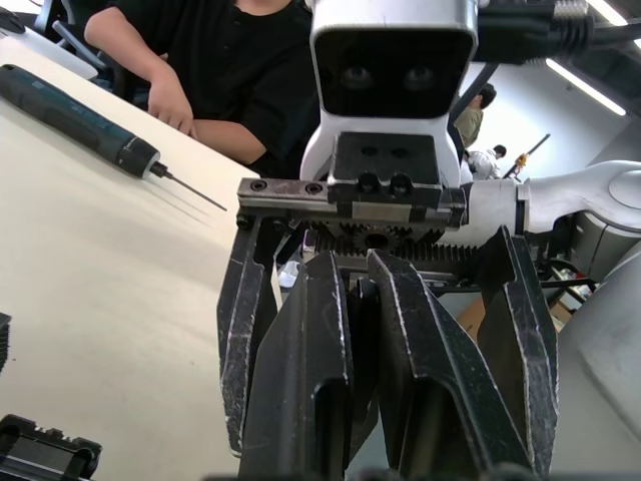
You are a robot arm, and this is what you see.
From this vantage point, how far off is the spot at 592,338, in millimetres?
228 millimetres
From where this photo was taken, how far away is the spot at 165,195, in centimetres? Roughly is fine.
45 centimetres
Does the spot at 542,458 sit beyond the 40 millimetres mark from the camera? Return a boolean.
true
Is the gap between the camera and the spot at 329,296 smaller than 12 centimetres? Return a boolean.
true
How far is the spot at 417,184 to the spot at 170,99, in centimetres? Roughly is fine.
85 centimetres
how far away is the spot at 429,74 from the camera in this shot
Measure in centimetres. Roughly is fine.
10 centimetres
